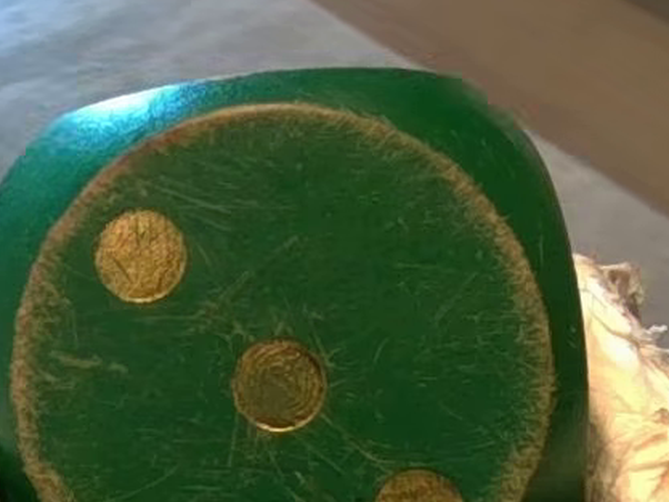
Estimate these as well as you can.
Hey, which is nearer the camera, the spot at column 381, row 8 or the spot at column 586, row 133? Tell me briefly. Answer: The spot at column 586, row 133.
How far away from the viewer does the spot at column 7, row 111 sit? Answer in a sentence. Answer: The spot at column 7, row 111 sits about 1.22 m away.
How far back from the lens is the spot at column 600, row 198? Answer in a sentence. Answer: It's about 1.14 m away.
